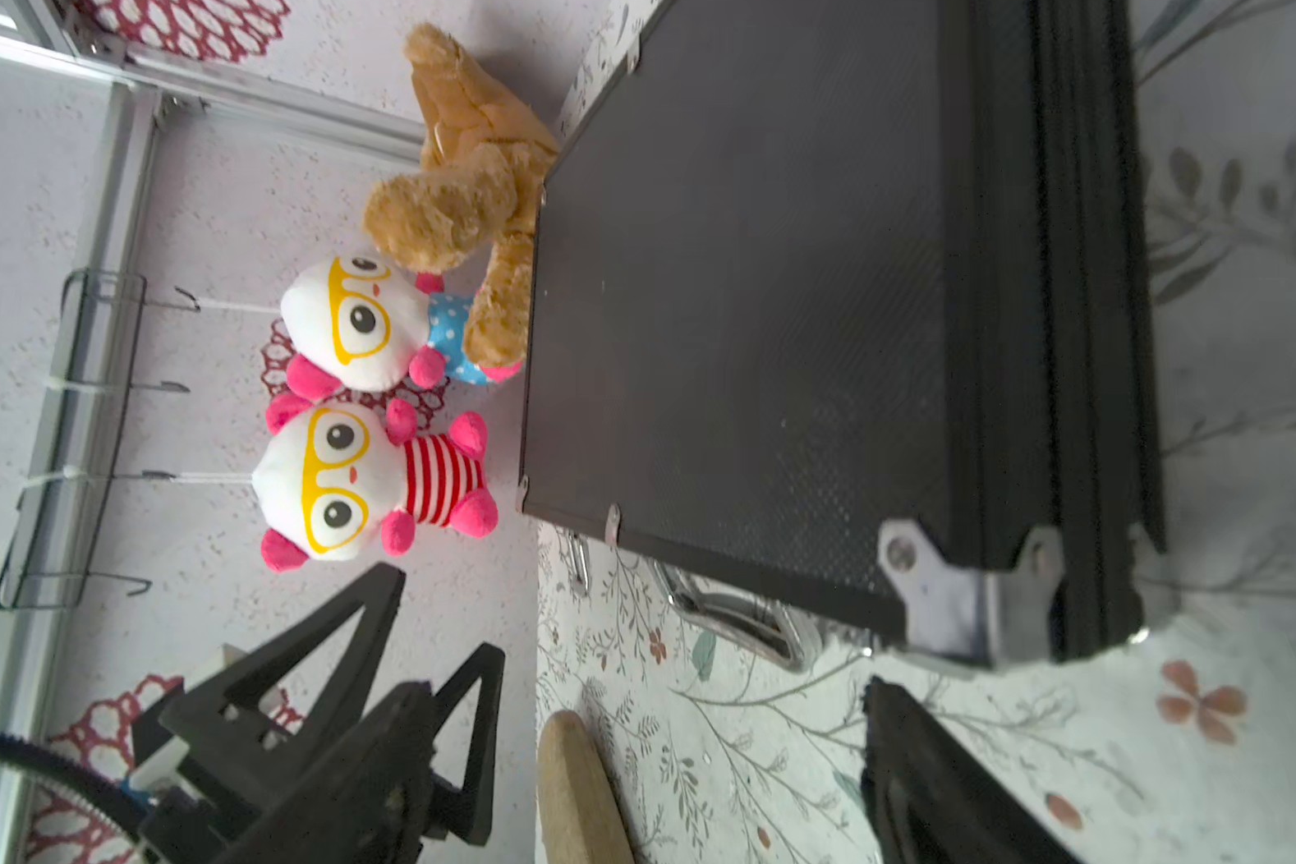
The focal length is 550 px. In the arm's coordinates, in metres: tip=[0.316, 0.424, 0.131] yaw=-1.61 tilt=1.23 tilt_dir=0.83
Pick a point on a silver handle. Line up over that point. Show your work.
Silver handle: pixel (778, 631)
Spot straight below the gripper: (1045, 658)
Gap right in the image ≈ -0.098 m
Gap up in the image ≈ -0.009 m, after correcting for the viewing angle (in raw pixels, the point is above the landing spot)
Image right, in the arm's axes = (cos(yaw), sin(yaw)) = (cos(-1.61), sin(-1.61)) = (-0.039, -0.999)
Image up, in the arm's axes = (-sin(yaw), cos(yaw)) = (0.999, -0.039)
Move = gap right * image right + gap up * image up = -0.098 * (-0.039, -0.999) + (-0.009) * (0.999, -0.039) = (-0.005, 0.098) m
New position = tip + move = (0.316, 0.424) + (-0.005, 0.098) = (0.311, 0.522) m
Length of the move = sqrt((-0.005)^2 + 0.098^2) = 0.098 m
Already lined up (within 0.02 m)? 0.098 >= 0.02, so no
